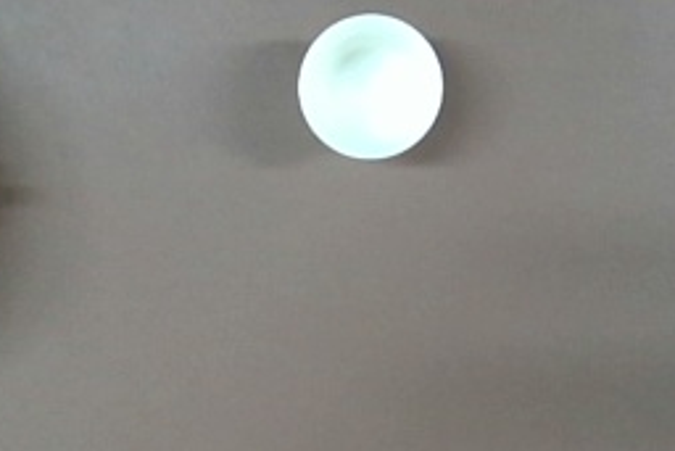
I'd like to know the width of the white cup. -> 7.5 centimetres
Compute the depth of the white cup in camera coordinates. -> 54.6 centimetres
